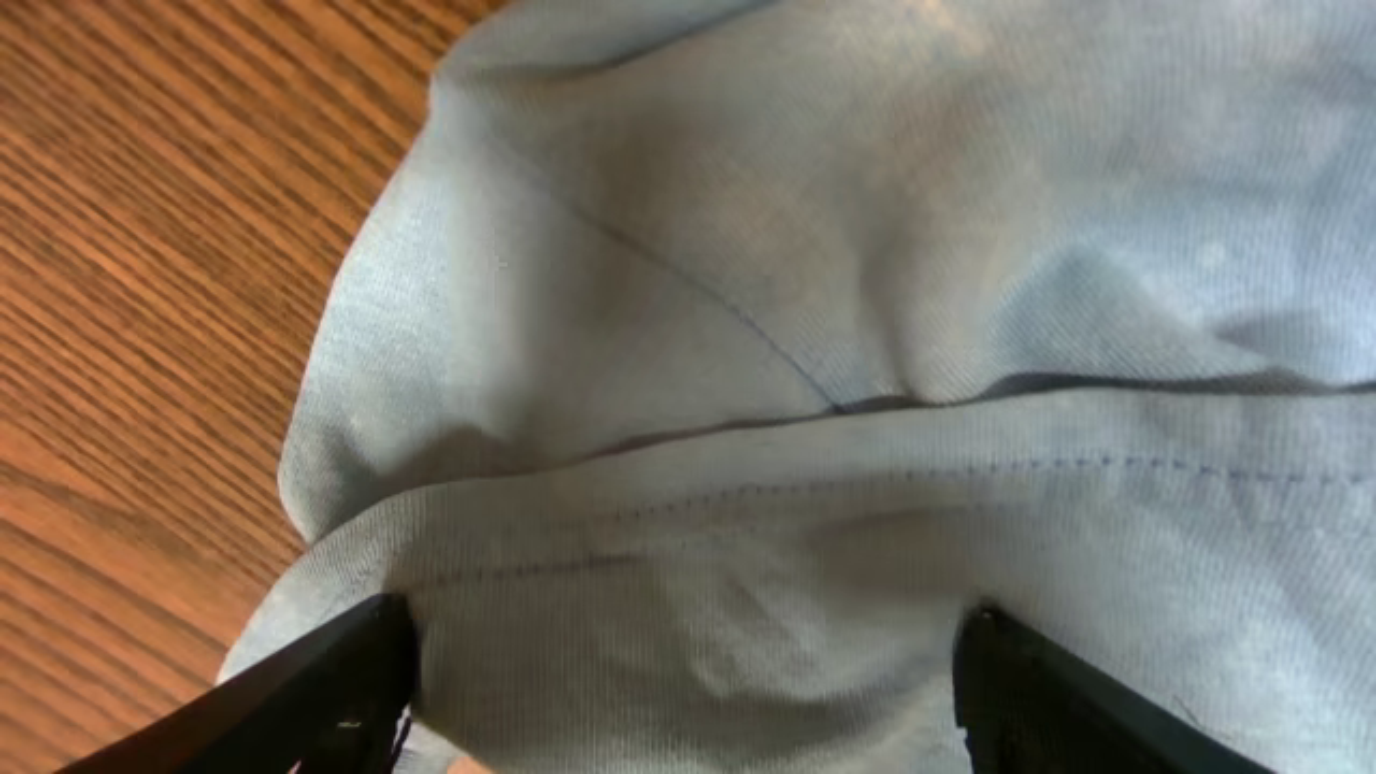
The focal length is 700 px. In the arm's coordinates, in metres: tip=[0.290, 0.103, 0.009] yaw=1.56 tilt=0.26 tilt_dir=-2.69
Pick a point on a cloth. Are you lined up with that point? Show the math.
Cloth: at (848, 325)
Going straight down, the gripper lands at: (688, 610)
Offset right in the picture ~ 0.021 m
Offset up in the picture ~ 0.041 m
Picture right, in the arm's axes = (cos(yaw), sin(yaw)) = (cos(1.56), sin(1.56)) = (0.011, 1.000)
Picture up, in the arm's axes = (-sin(yaw), cos(yaw)) = (-1.000, 0.011)
Move = offset right * picture right + offset up * picture up = 0.021 * (0.011, 1.000) + 0.041 * (-1.000, 0.011) = (-0.041, 0.021) m
Target = tip + move = (0.290, 0.103) + (-0.041, 0.021) = (0.249, 0.124) m
Distance to move = sqrt((-0.041)**2 + 0.021**2) = 0.046 m
Lined up (within 0.02 m)? 0.046 >= 0.02, so no
